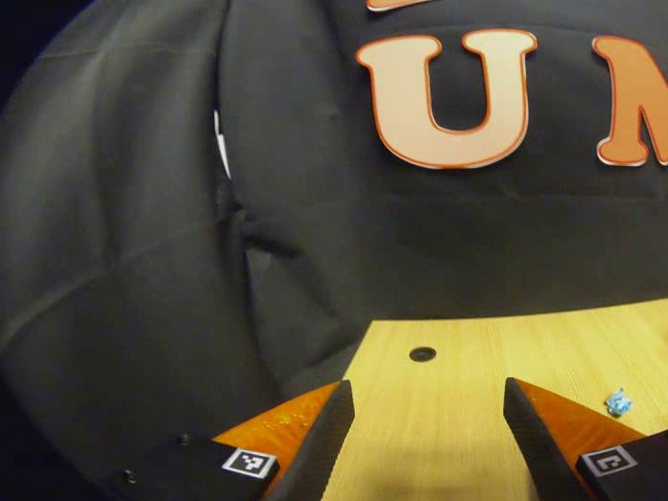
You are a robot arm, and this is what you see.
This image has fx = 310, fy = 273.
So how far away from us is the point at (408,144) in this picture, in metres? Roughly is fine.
0.49 m

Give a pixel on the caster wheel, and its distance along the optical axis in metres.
I can't answer that: there isn't a caster wheel in the photo.

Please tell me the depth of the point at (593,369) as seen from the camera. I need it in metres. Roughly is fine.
0.36 m

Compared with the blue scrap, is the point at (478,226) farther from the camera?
Yes

